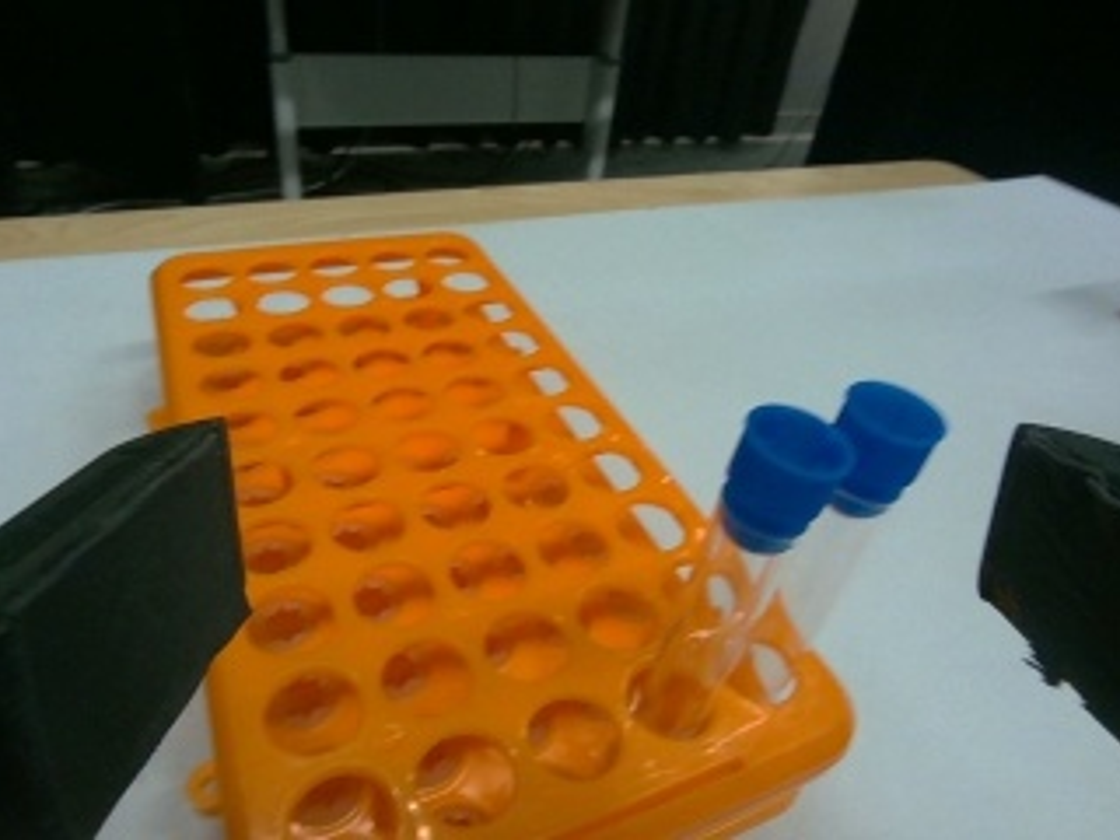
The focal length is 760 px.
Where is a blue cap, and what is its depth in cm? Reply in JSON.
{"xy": [792, 453], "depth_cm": 11.1}
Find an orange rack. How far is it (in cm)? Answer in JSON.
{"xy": [474, 526], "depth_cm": 18.9}
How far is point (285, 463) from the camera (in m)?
0.199
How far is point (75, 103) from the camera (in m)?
1.565
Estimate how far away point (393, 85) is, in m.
1.671
